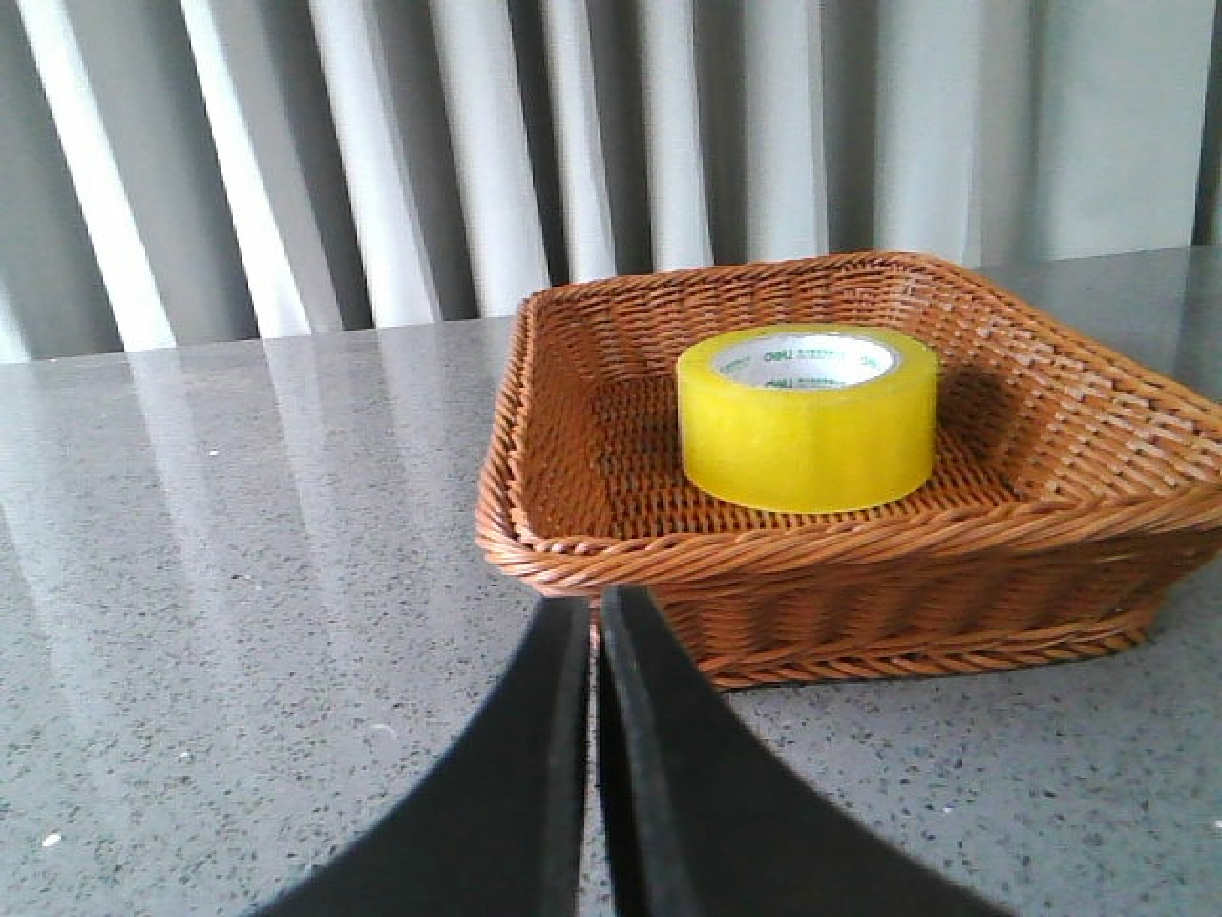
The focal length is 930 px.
1. For the tape and the brown wicker basket, whose distance to the camera is larger?
tape
2. how far away is the tape at x=804, y=419 from the brown wicker basket at x=919, y=581
[inches] Roughly is fine. Number only.
4
3. How wide does the hand have to open to take the tape, in inches? Roughly is fine. Number only.
4
